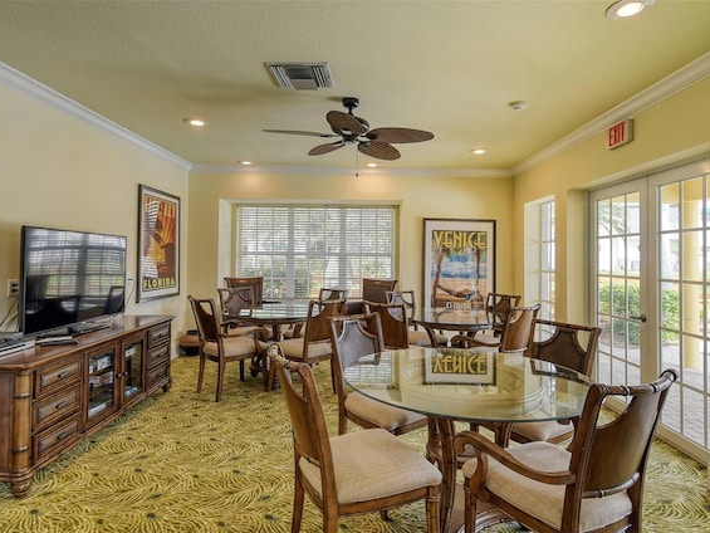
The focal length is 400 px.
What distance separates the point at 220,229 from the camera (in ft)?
18.7

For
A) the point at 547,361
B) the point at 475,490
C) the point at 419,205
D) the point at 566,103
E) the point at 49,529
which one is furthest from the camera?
the point at 419,205

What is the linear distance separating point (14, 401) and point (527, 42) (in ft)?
11.7

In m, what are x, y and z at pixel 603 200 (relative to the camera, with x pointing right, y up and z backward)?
(2.44, 0.65, -3.94)

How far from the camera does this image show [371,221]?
6109mm

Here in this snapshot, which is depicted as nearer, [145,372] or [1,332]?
[1,332]

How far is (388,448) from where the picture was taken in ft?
5.86

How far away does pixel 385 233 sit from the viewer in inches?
240

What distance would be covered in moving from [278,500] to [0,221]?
265cm

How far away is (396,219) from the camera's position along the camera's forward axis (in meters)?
6.05

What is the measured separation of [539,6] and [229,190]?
4537 millimetres

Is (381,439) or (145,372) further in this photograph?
(145,372)

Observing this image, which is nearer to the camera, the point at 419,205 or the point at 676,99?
the point at 676,99

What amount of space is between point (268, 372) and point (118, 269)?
5.64ft

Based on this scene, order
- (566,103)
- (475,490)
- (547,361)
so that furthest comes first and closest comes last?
(566,103) > (547,361) > (475,490)

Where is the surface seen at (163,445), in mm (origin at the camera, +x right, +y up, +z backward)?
(-1395, -1307, -2891)

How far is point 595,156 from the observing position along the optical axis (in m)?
3.73

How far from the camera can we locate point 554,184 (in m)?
4.47

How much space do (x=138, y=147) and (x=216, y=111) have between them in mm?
1476

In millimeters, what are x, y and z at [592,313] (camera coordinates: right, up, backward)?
(2424, -481, -4094)

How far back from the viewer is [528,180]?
5174 millimetres

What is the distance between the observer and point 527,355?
8.93ft

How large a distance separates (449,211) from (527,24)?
3563mm
